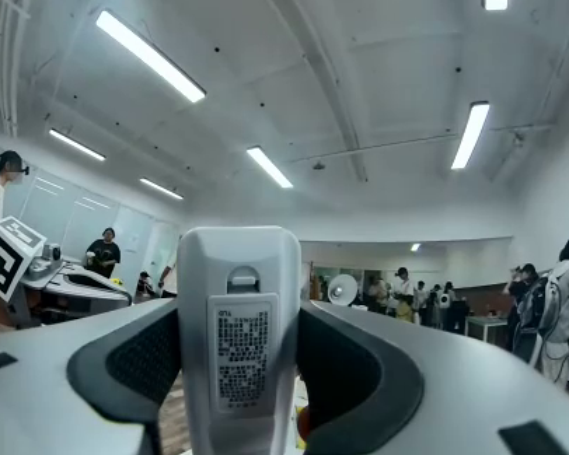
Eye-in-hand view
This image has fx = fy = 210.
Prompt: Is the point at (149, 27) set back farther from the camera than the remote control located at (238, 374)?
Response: Yes.

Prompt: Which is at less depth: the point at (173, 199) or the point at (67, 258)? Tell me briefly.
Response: The point at (67, 258) is closer to the camera.

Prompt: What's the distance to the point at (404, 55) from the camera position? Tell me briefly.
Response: Its depth is about 1.72 m.

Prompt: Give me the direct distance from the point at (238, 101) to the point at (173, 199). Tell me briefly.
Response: I get 4.48 m.

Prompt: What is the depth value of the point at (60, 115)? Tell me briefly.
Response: 2.72 m or so.

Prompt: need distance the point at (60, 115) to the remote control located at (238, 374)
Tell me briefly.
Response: Roughly 6.14 m.

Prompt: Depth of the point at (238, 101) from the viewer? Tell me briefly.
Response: About 2.76 m.

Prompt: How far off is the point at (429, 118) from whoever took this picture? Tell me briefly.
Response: I'd say 2.48 m.

